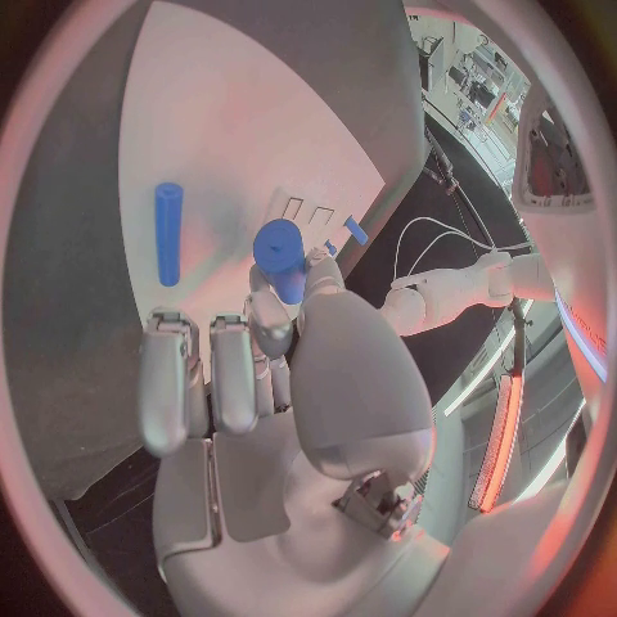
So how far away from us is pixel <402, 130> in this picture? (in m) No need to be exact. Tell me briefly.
0.19 meters.

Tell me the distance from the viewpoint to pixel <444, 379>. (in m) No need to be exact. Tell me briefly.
Roughly 0.84 meters.

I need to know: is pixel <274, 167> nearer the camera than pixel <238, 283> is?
yes

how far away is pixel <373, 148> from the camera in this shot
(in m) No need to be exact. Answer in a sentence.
The depth is 0.18 meters.

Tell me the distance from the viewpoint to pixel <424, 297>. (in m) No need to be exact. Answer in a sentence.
Its depth is about 0.34 meters.

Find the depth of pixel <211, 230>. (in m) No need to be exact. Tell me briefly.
Depth: 0.11 meters.

